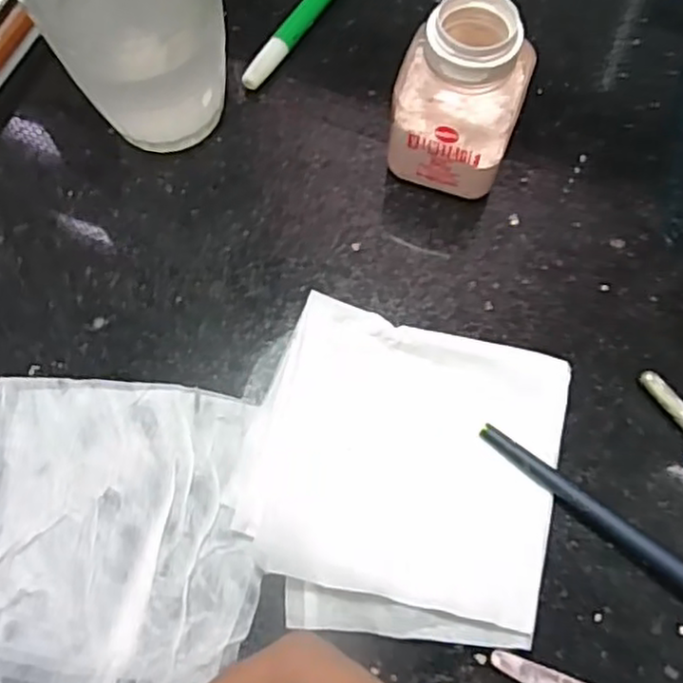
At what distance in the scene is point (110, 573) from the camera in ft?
0.720

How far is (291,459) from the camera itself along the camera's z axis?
0.222m

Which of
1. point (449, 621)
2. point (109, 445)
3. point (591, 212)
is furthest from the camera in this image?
point (591, 212)

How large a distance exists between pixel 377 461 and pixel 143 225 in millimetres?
123

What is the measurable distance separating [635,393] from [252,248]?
5.56 inches

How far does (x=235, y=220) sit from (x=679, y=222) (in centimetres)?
16.4

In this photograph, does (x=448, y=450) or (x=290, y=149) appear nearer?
(x=448, y=450)

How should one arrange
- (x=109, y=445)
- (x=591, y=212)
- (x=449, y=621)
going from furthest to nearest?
(x=591, y=212), (x=109, y=445), (x=449, y=621)

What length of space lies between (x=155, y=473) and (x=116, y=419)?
23 millimetres

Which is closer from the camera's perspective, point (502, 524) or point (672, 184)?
point (502, 524)

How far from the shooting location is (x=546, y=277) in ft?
0.821

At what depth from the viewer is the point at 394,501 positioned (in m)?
0.220

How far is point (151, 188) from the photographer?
26.4 cm

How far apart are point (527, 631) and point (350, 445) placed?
71 millimetres

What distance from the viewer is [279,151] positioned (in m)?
0.270

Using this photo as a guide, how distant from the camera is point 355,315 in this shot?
0.760 feet

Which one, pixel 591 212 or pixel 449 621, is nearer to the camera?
pixel 449 621

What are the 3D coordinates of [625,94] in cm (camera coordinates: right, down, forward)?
(11.4, -9.9, 27.5)

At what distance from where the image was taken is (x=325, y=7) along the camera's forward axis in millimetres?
289

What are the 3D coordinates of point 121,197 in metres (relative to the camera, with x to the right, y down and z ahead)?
(-0.085, -0.056, 0.263)

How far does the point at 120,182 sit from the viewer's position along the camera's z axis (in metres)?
0.264

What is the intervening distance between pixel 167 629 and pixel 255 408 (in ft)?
0.228

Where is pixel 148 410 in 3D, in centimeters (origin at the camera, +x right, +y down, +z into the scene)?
(-6.4, 2.3, 23.5)
